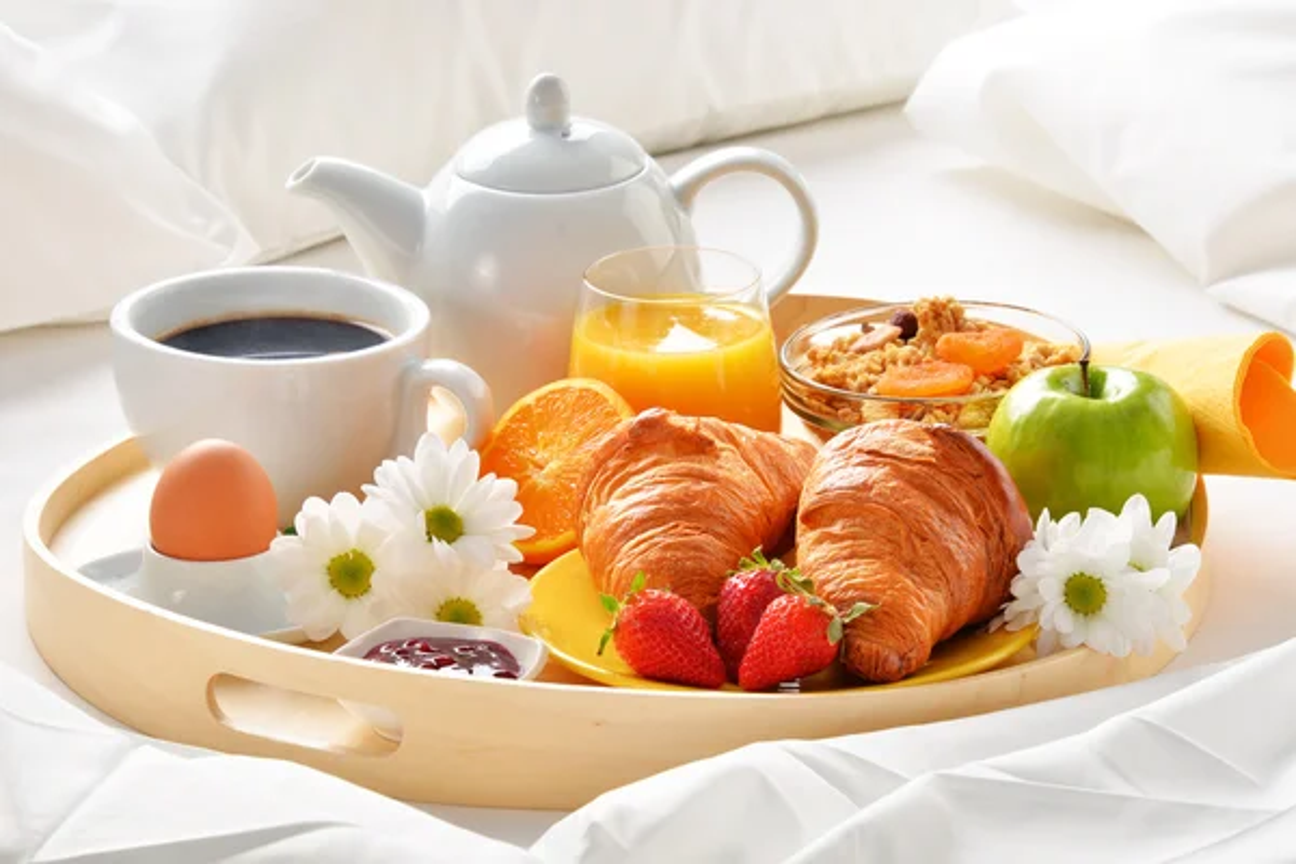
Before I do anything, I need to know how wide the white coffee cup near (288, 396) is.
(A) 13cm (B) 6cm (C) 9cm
(C) 9cm
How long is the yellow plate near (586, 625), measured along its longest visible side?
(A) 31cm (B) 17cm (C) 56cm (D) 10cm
(B) 17cm
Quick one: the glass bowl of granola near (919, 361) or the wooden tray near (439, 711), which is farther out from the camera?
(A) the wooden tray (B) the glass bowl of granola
(B) the glass bowl of granola
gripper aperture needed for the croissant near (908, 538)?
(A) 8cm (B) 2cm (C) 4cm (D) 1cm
(A) 8cm
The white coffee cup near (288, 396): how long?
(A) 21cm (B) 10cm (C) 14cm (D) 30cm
(C) 14cm
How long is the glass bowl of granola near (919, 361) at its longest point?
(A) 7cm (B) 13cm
(B) 13cm
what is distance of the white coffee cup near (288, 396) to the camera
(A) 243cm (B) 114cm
(B) 114cm
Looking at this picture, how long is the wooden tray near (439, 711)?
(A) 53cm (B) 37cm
(B) 37cm
